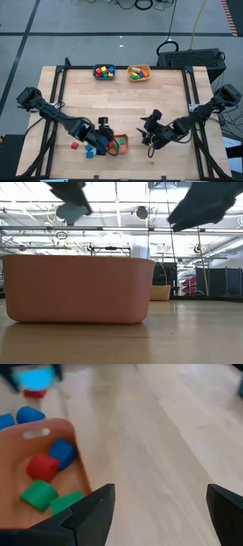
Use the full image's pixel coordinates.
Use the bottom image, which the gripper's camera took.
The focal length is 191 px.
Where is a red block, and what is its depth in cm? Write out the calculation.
Location: (43, 466)
Endpoints: (41, 479), (45, 454)
Apparent size = sqrt((45 - 41)**2 + (479 - 454)**2) = 25 px
Actual size ~ 3.4 cm
Depth = focal length * actual size / apparent size = 191 * 3.4 / 25 = 26.0 cm
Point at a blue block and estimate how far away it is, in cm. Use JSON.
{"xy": [63, 451], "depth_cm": 27.0}
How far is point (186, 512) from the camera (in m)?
0.260
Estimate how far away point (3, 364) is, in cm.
16.1
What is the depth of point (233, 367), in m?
0.554
